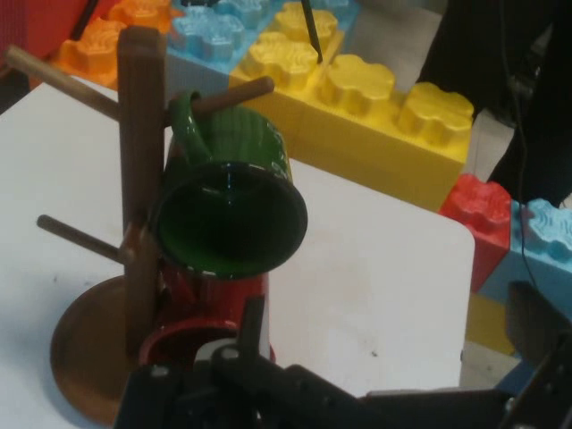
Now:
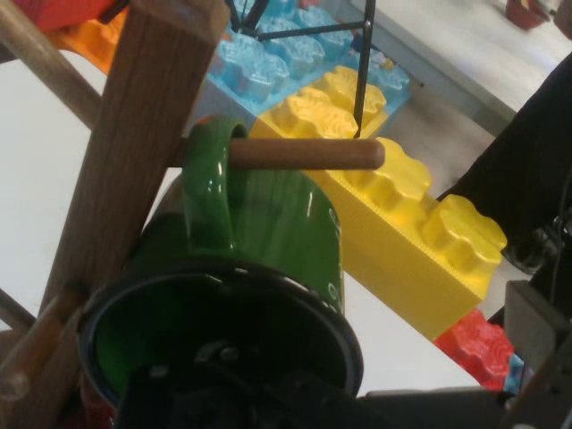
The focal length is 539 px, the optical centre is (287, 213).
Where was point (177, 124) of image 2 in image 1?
[160, 104]
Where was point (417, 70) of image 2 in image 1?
out of view
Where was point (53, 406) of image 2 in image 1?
[151, 300]
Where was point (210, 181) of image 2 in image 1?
[187, 128]
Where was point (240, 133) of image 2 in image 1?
[198, 96]
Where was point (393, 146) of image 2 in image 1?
[353, 59]
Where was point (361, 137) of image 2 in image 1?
[324, 60]
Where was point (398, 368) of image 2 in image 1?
[391, 231]
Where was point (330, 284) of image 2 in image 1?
[272, 162]
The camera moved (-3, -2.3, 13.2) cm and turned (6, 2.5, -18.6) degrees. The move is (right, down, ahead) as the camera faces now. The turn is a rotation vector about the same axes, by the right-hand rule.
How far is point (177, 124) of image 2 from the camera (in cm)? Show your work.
In image 1: (160, 104)
Lens distortion: small
Without the rotation = (160, 104) rotated by (-6, -2.5, 18.6) degrees = (170, 122)
Shift in x = 170 − 177 = -7 px, too small to triangulate
Depth by eye ≈ 14.9 cm
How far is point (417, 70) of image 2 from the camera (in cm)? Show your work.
In image 1: out of view, so can't triangulate
Depth by eye ≈ 118.1 cm
